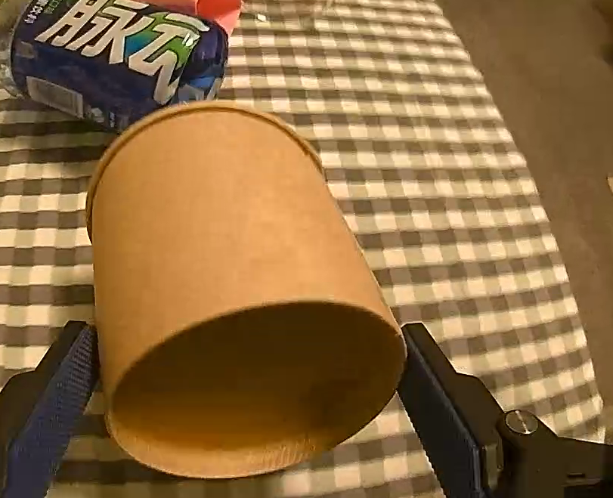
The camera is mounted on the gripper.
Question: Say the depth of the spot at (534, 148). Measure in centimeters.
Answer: approx. 103.2 centimeters

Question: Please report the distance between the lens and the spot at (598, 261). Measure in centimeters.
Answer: approx. 91.1 centimeters

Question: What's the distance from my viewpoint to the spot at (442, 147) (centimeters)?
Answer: approx. 25.5 centimeters

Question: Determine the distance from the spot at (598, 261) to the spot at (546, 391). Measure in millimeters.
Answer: approx. 898 millimeters

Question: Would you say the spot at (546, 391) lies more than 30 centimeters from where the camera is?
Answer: nope

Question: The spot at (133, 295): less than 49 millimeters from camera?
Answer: nope

